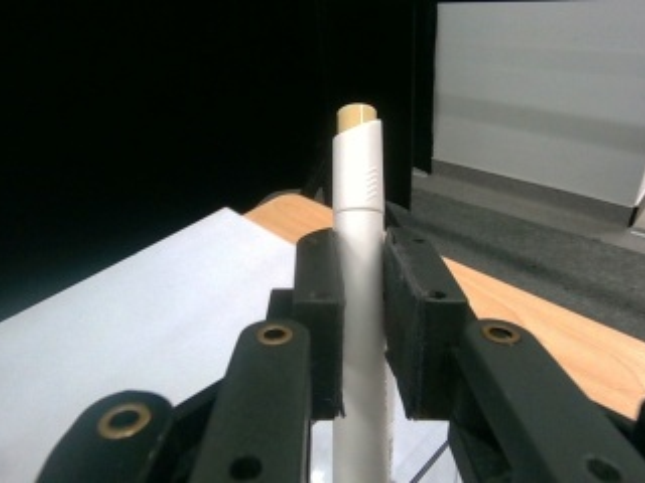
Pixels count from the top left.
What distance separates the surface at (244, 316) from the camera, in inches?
15.1in.
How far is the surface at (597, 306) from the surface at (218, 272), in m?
1.132m.
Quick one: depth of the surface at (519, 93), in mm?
1467mm.
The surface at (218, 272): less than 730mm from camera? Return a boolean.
True
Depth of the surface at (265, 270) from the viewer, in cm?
43.3cm.
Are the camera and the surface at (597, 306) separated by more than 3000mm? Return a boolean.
False
